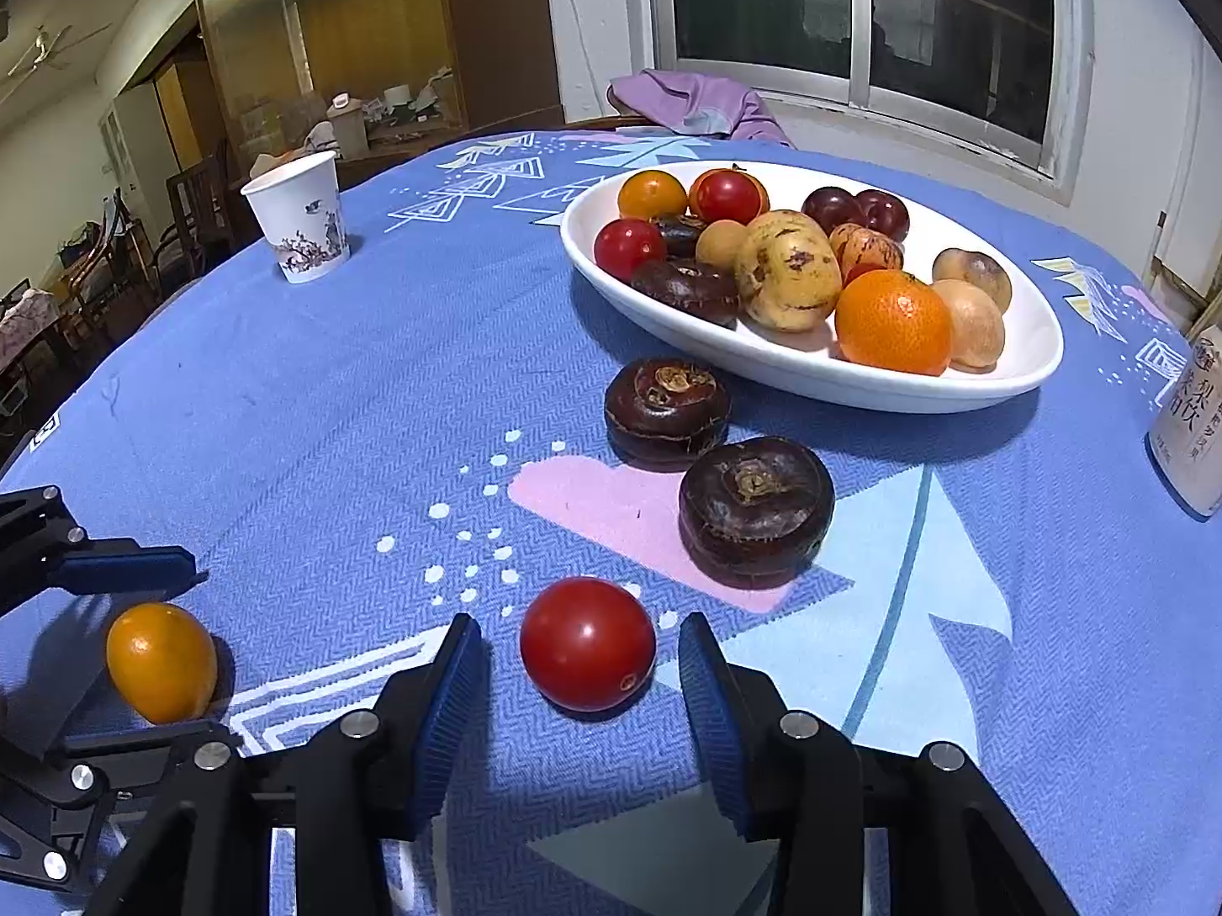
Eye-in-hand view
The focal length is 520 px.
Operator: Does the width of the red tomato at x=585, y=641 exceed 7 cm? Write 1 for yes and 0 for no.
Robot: 0
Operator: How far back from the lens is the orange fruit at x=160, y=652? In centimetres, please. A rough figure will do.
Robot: It's roughly 10 cm from the lens.
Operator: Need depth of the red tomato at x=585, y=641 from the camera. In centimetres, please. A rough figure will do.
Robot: The red tomato at x=585, y=641 sits about 10 cm away.
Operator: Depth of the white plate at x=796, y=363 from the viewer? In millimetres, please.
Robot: I'd say 139 mm.
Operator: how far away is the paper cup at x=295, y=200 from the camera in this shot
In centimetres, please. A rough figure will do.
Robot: Close to 26 cm.
